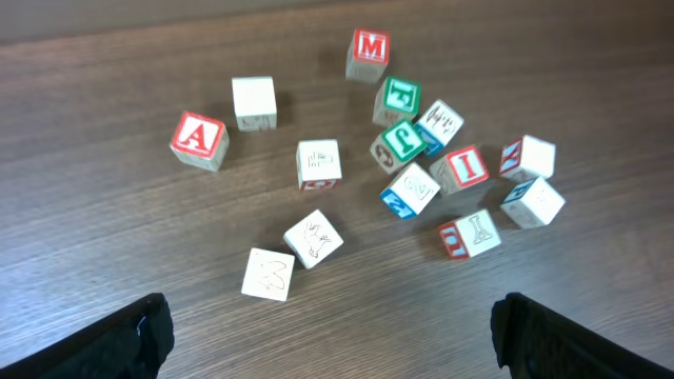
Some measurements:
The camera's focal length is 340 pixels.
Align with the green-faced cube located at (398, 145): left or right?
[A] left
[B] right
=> B
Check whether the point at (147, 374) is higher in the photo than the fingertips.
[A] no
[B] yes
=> A
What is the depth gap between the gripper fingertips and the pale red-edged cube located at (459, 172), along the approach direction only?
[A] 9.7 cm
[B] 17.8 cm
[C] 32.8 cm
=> B
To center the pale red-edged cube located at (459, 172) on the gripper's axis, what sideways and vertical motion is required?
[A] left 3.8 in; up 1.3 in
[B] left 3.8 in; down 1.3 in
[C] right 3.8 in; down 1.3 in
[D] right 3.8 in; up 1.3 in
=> C
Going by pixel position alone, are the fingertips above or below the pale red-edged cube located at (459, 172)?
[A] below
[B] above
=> A
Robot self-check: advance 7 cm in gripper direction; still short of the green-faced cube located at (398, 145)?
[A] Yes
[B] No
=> A
